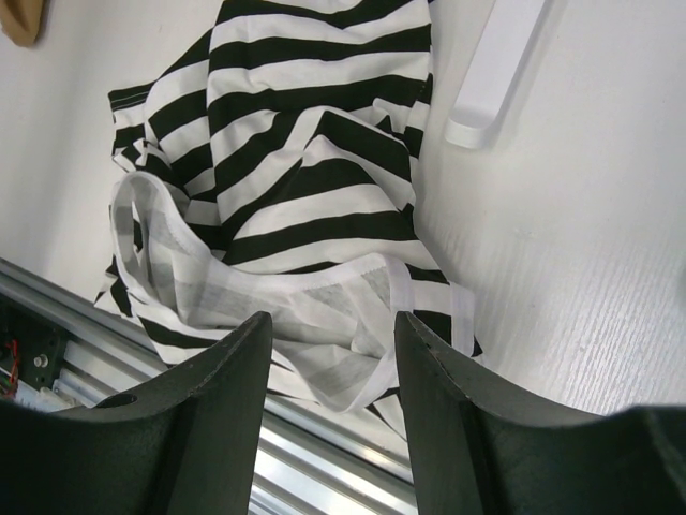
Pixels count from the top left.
Operator: Let me know the depth of pixel (66, 214). Answer in a sentence.
Robot: Pixel (66, 214) appears at a camera distance of 43.5 centimetres.
Operator: Give an estimate of the distance between pixel (361, 150) and pixel (681, 337). Answer in a sentence.
Robot: Taking depth into account, pixel (361, 150) and pixel (681, 337) are 21.9 centimetres apart.
Operator: Could you estimate how far pixel (475, 56) is from the camera? Answer in a sentence.
Robot: The estimated depth of pixel (475, 56) from the camera is 26.9 centimetres.
Operator: What distance separates pixel (681, 337) from the camera? Answer in a sentence.
Robot: Along the camera's viewing axis, pixel (681, 337) is 23.9 centimetres out.
